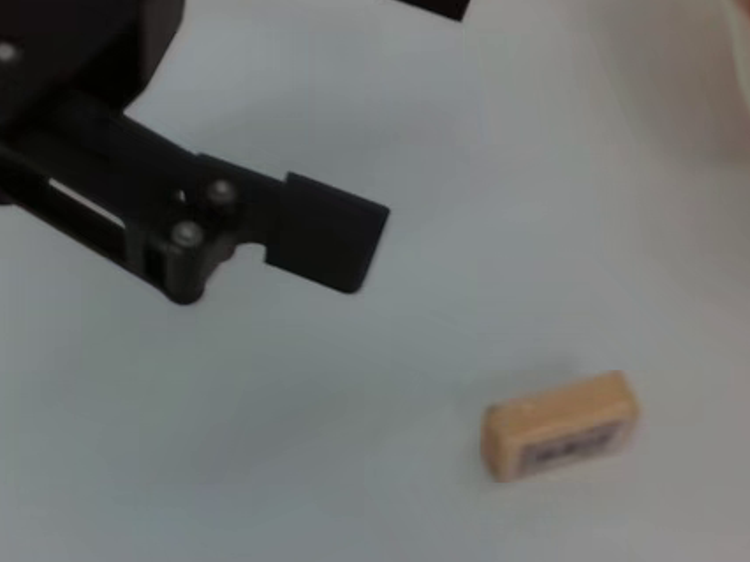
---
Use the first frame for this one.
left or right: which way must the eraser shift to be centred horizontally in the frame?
left
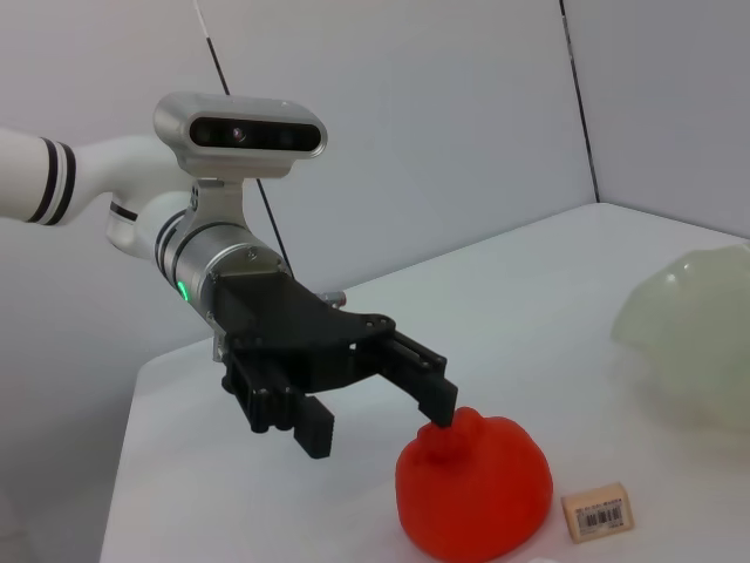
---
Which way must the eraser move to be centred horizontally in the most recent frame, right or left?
left
